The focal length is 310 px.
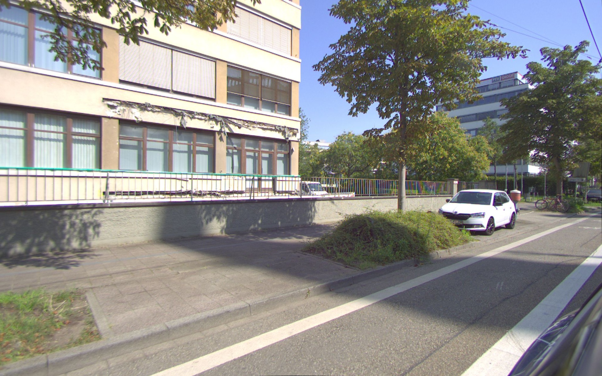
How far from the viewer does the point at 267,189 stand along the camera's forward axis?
69.7 feet

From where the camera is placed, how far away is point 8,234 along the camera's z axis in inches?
241

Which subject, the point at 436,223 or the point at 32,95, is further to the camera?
the point at 32,95

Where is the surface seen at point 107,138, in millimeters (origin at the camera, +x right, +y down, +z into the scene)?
(-9149, -2125, 15046)

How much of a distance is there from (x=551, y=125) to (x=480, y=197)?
1303 cm

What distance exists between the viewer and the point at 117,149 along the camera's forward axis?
15.4 metres

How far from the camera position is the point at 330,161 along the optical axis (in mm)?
40455

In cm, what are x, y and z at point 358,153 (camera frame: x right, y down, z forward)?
(687, -337, 3463)

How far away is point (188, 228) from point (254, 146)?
13.1m

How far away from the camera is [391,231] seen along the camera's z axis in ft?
22.5

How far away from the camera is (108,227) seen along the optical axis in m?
7.22

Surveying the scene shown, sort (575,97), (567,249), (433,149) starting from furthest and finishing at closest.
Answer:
(433,149)
(575,97)
(567,249)

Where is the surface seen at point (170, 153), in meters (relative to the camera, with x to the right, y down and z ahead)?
(-6.94, -1.66, 17.12)

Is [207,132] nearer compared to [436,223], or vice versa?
[436,223]

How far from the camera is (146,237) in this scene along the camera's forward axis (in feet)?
25.4

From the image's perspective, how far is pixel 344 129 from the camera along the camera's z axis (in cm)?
3843

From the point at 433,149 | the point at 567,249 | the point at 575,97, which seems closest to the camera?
the point at 567,249

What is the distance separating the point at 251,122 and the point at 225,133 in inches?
83.7

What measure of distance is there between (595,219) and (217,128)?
64.9 ft

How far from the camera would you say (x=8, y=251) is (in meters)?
6.13

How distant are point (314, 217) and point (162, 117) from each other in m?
10.5

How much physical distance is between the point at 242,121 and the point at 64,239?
1403cm
